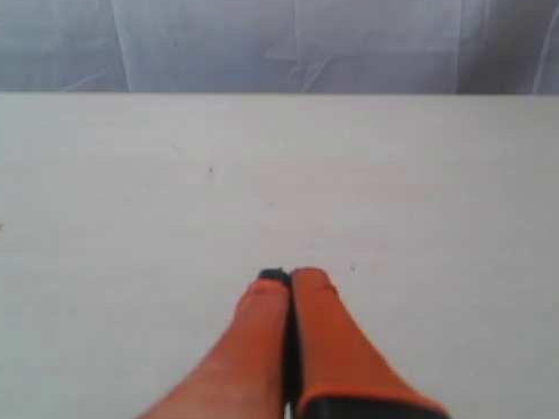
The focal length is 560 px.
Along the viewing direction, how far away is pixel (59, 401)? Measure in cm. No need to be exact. 34 centimeters.
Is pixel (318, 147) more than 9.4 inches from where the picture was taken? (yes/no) Yes.
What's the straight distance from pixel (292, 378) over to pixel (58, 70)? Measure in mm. 799 millimeters.
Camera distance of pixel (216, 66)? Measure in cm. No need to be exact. 78 centimeters.
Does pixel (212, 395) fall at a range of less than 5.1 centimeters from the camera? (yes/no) No.
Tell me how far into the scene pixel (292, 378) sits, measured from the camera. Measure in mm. 106 millimeters.
